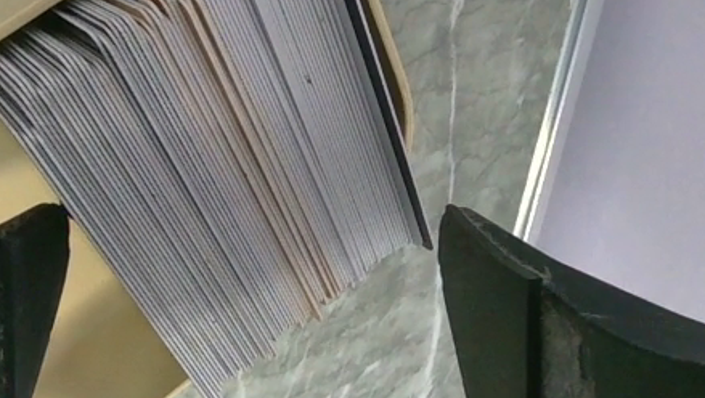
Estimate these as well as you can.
* **the point at (95, 203) z distance from camera:** 121mm.
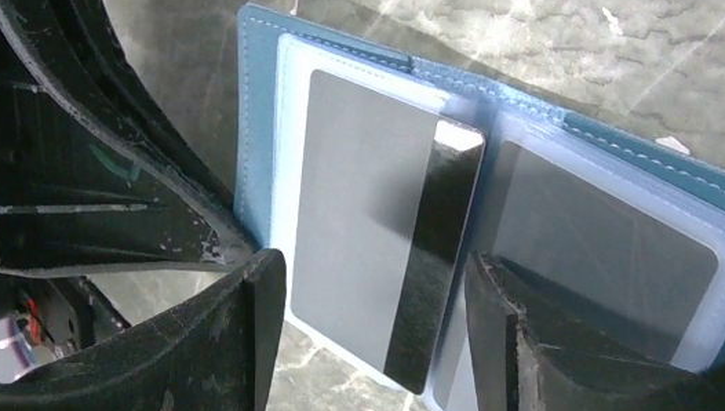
* **the point at (77, 397) z distance from camera:** 64mm.
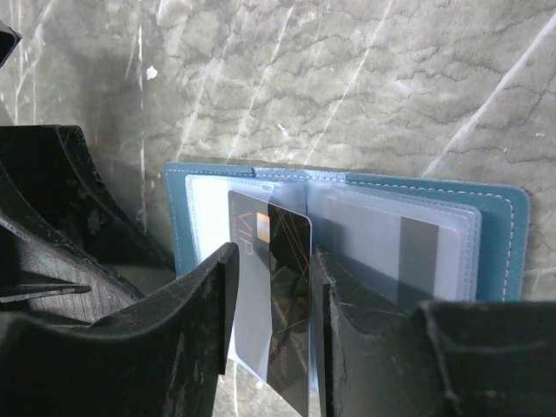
* **the point at (359, 151) z distance from camera:** 134mm.
